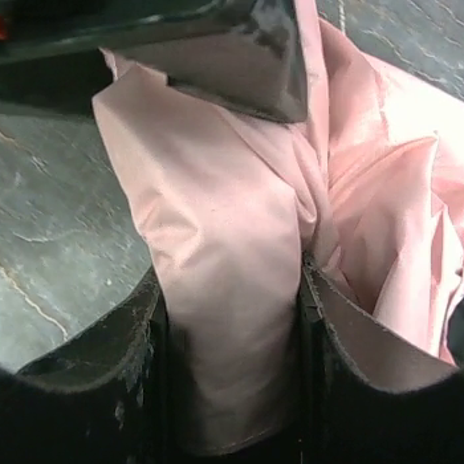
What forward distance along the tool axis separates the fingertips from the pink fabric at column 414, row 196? 1.1 cm
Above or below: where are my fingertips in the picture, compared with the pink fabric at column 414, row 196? Below
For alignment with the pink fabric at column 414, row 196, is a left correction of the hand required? No
